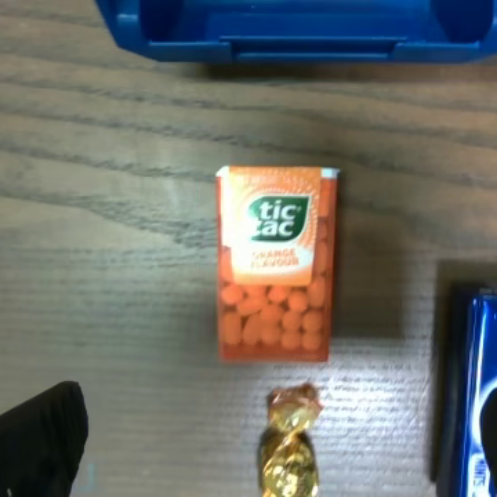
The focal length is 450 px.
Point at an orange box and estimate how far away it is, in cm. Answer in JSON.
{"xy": [276, 200], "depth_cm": 14.1}
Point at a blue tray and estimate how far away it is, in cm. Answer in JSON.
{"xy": [171, 29], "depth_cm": 12.5}
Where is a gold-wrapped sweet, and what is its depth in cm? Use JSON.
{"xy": [289, 470], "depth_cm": 15.4}
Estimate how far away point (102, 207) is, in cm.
15.7
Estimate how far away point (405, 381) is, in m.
0.160
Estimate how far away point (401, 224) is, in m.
0.156
